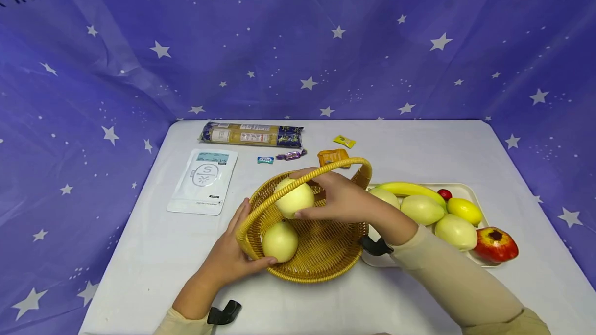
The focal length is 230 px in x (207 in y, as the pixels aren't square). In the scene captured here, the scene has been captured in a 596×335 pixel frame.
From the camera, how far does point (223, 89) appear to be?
632 millimetres

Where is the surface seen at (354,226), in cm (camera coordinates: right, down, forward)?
(13.0, 15.0, 52.6)

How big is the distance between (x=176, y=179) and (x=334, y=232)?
42.7 centimetres

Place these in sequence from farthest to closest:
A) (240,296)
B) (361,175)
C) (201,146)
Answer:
(201,146), (240,296), (361,175)

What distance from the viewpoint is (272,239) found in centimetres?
44.6

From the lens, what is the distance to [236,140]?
0.658 meters

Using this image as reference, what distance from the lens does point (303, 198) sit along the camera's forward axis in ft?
1.278

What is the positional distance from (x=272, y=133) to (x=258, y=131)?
0.138ft

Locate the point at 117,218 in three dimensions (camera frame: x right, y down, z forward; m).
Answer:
(-0.411, 0.129, 0.531)

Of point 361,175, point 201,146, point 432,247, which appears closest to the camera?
point 432,247

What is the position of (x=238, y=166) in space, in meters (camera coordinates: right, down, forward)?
(-0.162, -0.002, 0.627)

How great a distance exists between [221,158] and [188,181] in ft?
0.348

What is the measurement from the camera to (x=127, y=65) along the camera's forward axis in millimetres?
520

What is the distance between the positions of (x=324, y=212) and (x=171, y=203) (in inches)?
16.28

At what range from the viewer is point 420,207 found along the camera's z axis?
49.4cm

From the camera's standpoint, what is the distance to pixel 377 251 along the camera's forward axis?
15.60 inches

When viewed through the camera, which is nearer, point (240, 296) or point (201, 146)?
point (240, 296)

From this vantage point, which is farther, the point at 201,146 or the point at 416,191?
the point at 201,146

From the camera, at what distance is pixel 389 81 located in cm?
61.5

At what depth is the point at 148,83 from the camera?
0.578 meters

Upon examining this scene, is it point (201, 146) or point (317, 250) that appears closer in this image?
point (317, 250)

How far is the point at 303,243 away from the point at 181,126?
53.2cm

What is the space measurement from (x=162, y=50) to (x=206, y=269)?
51.6cm
